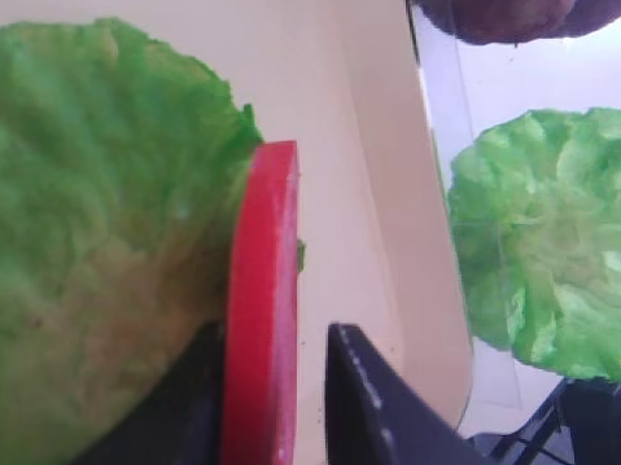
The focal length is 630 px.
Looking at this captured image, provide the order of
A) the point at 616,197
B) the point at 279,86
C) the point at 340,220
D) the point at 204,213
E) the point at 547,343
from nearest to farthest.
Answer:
the point at 204,213
the point at 279,86
the point at 340,220
the point at 616,197
the point at 547,343

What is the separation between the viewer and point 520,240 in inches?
10.74

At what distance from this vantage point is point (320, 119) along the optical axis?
21.4cm

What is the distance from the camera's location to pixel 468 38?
224 millimetres

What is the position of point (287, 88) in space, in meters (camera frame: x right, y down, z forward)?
(-0.007, -0.046, 0.201)

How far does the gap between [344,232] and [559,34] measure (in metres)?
0.103

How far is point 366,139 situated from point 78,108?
0.396 ft

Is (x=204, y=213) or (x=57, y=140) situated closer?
(x=57, y=140)

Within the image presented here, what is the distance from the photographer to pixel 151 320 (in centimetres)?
14.7

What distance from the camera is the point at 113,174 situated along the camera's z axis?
138 mm

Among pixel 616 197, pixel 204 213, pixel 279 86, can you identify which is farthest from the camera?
pixel 616 197

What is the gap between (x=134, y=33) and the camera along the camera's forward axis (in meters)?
0.138

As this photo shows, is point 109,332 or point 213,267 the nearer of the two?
point 109,332

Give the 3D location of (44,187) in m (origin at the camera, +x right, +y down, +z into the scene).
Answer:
(-0.054, -0.009, 0.127)

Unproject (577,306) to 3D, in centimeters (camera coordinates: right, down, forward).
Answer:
(11.1, 3.0, 27.4)

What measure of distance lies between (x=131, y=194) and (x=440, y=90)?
5.22 inches

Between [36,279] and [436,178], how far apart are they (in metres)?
0.145

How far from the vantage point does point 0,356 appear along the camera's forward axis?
121mm

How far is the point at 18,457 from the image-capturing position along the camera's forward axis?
0.125 metres

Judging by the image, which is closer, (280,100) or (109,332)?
(109,332)

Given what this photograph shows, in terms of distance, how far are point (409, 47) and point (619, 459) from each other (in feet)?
1.091

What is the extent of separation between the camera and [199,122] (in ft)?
0.498

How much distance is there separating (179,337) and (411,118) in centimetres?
11.6
